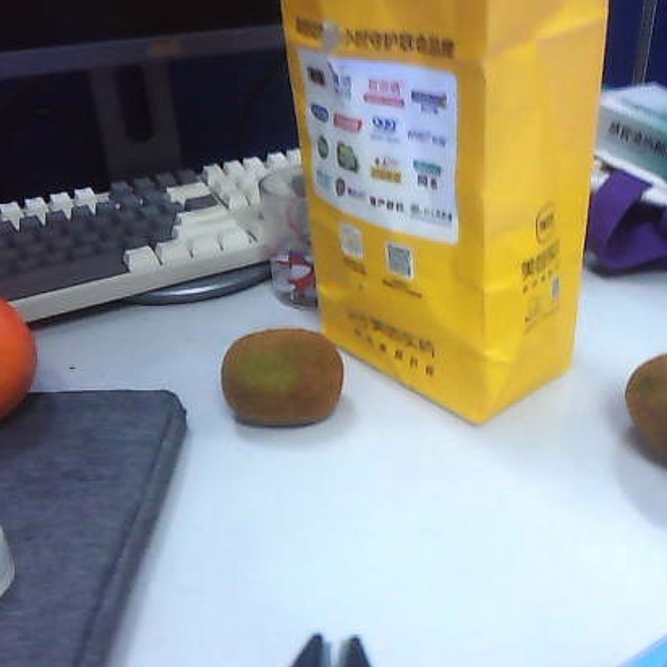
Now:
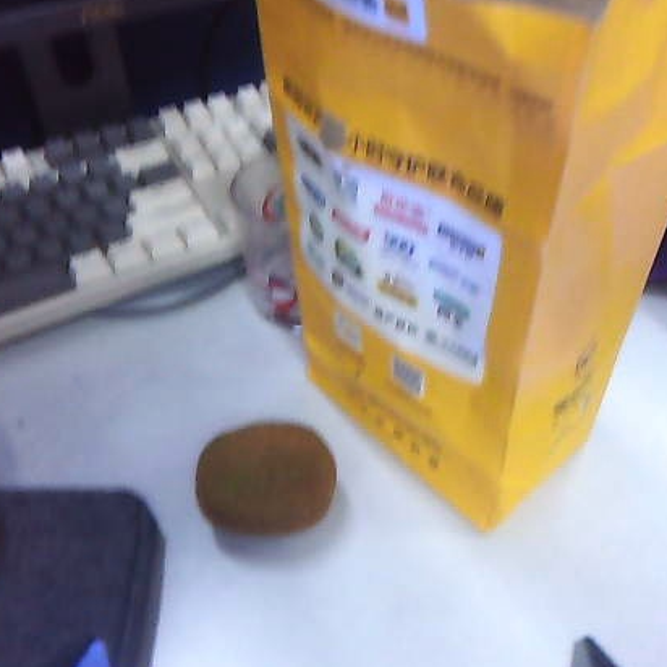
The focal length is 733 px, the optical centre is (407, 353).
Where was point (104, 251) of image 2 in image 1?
[153, 248]
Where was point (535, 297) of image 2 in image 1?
[484, 118]
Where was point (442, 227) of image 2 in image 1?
[414, 92]
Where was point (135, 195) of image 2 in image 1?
[181, 214]
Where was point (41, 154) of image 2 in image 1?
[106, 194]
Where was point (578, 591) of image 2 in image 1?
[564, 460]
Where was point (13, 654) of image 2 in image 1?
[54, 483]
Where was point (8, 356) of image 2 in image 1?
[66, 329]
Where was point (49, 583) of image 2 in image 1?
[90, 440]
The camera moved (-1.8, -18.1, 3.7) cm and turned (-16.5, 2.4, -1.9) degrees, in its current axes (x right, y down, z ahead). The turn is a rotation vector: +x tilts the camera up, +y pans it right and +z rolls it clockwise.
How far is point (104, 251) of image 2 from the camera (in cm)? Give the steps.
In image 1: (153, 248)
Lens distortion: small
Without the rotation = (153, 248) rotated by (16.5, -2.4, 1.9) degrees = (100, 2)
Parallax in y = 2 - 251 = -249 px
Pixels from centre = 2 - 353 = -351 px
Depth = (focal length * move down - pixels from centre * move ahead) / parallax = (733 * (-18.1) - (-351) * 3.7) / (-249) = (-13267.3 - (-1298.7)) / (-249) = -11968.6 / (-249) = 48.1 cm
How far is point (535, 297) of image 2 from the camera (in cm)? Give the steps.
In image 1: (484, 118)
Lens distortion: small
Without the rotation = (484, 118) rotated by (16.5, -2.4, 1.9) degrees = (475, -142)
Parallax in y = -142 - 297 = -439 px
Pixels from centre = -142 - 353 = -495 px
Depth = (focal length * move down - pixels from centre * move ahead) / parallax = (733 * (-18.1) - (-495) * 3.7) / (-439) = (-13267.3 - (-1831.5)) / (-439) = -11435.8 / (-439) = 26.0 cm
